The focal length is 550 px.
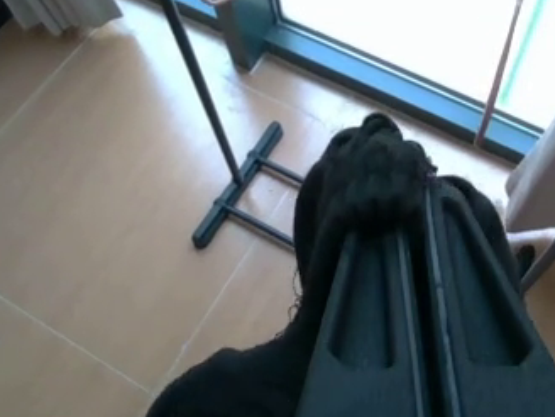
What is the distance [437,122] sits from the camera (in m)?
1.509

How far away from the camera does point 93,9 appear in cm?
176.3

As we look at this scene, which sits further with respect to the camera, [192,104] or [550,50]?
[192,104]

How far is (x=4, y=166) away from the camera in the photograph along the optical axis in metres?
1.667

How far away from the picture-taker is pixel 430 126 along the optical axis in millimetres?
1535

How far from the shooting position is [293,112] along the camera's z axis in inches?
64.16

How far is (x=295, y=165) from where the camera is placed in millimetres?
1549

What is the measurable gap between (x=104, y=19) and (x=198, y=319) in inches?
39.93

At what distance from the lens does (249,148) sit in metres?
1.597

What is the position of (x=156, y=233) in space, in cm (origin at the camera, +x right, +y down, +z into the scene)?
(-31.2, 6.5, 151.7)

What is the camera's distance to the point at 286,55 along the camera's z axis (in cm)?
169.1

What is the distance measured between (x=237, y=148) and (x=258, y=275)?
390 mm

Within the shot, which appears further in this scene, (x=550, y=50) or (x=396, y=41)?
(x=396, y=41)

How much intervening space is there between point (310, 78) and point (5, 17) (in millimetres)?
972

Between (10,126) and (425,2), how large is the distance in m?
1.234

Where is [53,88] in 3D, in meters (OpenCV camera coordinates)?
(-0.664, -0.360, 1.771)

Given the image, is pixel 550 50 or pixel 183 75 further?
pixel 183 75

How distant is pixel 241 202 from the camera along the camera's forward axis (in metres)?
1.523

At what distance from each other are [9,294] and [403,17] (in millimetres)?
1235

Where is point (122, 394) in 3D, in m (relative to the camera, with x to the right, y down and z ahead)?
(-0.357, 0.436, 1.347)

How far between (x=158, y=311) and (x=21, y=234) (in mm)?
447
